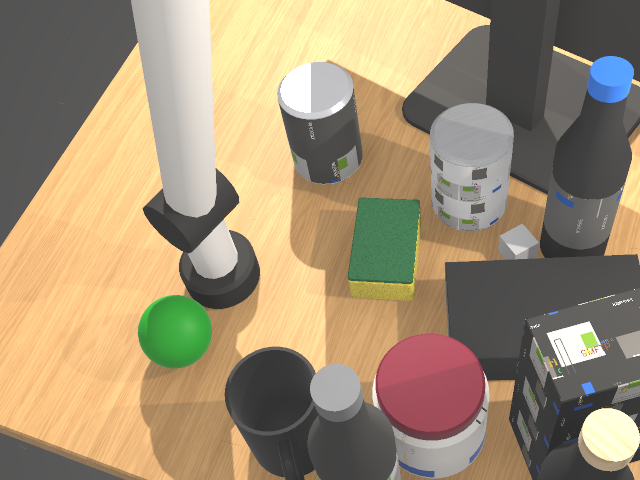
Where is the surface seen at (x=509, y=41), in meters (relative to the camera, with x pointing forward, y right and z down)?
(0.774, 0.179, -0.187)

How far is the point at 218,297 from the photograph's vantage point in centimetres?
77.0

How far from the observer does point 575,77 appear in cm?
88.2

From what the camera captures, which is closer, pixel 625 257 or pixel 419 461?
pixel 419 461

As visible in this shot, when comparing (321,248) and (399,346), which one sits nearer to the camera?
(399,346)

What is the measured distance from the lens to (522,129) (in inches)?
33.57

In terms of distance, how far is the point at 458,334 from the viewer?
2.280 feet

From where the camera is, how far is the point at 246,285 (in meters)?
0.778

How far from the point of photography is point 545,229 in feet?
2.457

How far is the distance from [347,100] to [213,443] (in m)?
0.337

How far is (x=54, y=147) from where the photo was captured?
5.854 ft

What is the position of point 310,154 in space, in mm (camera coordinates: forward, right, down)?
(817, -9, -85)

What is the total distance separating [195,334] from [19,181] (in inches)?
45.98

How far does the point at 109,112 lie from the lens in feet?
3.148

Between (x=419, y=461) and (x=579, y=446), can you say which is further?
(x=419, y=461)

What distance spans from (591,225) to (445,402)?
0.213 m

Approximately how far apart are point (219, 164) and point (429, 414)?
15.93 inches
